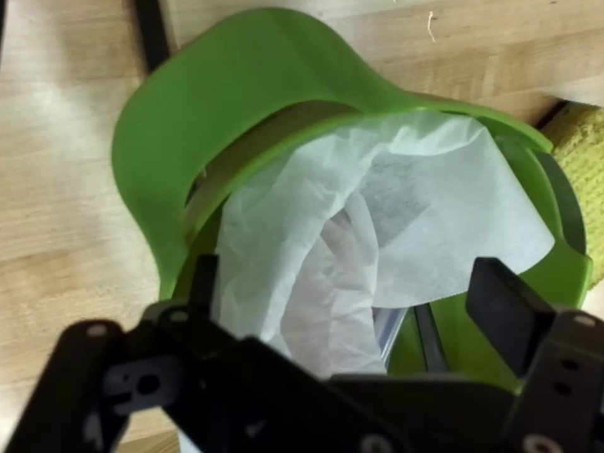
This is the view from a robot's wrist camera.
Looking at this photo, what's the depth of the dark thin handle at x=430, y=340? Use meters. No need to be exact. 0.25 m.
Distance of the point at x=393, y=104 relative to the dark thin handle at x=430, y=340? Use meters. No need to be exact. 0.15 m.
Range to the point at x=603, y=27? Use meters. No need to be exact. 0.26 m.
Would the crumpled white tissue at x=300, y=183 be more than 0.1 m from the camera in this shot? Yes.
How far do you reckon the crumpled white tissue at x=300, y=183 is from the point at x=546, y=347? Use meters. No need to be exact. 0.10 m.
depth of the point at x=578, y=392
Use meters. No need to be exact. 0.09 m.
